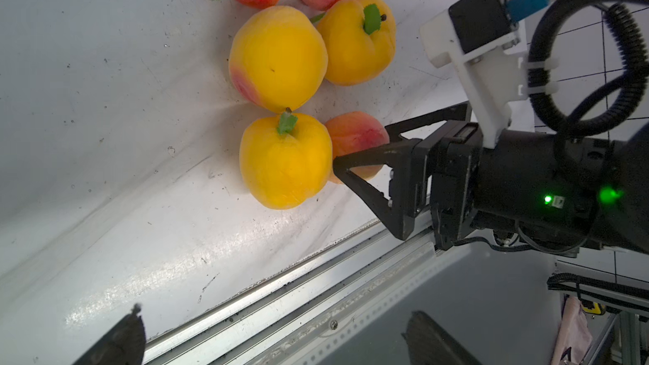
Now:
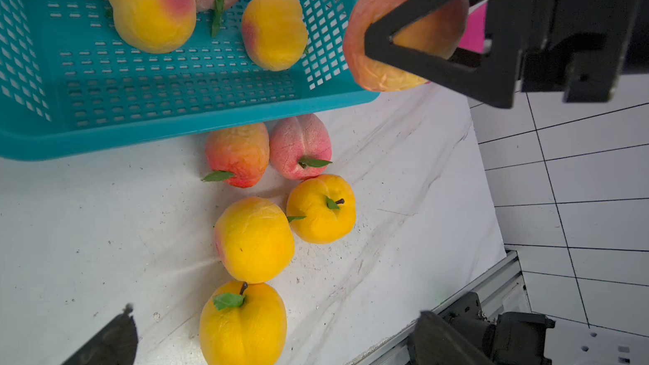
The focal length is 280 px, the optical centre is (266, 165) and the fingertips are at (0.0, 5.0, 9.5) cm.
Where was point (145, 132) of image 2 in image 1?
out of view
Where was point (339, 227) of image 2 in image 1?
[376, 56]
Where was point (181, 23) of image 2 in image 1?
out of view
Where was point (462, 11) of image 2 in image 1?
out of view
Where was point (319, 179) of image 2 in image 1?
out of view
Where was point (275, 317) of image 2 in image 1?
[324, 142]
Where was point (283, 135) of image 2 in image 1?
out of view
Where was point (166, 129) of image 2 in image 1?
out of view
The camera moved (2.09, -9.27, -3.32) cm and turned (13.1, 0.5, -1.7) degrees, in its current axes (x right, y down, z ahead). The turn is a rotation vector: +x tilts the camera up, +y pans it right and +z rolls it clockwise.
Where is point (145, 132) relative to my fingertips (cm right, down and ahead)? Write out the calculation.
In image 1: out of view, so can't triangulate
Depth ≈ 18.5 cm
Right of the camera = (x − centre x) × depth / focal length = (145 − 266) × 18.5 / 280 = -8.0 cm
Down from the camera = (y − centre y) × depth / focal length = (132 − 165) × 18.5 / 280 = -2.2 cm
From the fingertips = (right, down, depth) − fingertips = (-8.0, -2.2, 18.5) − (0.0, 5.0, 9.5) = (-8.0, -7.2, 9.0) cm
Would the fingertips close on that exact spot? no
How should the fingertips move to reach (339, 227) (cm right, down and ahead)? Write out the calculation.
In image 1: (376, 56)
Lens distortion: small, but non-square pixels can throw off triangulation
Depth ≈ 30.4 cm
Right of the camera ≈ 8.0 cm
Down from the camera ≈ 6.4 cm
From the fingertips = (right, down, depth) − fingertips = (8.0, 6.4, 30.4) − (0.0, 5.0, 9.5) = (8.0, 1.4, 20.9) cm
Would the fingertips close on that exact spot? no
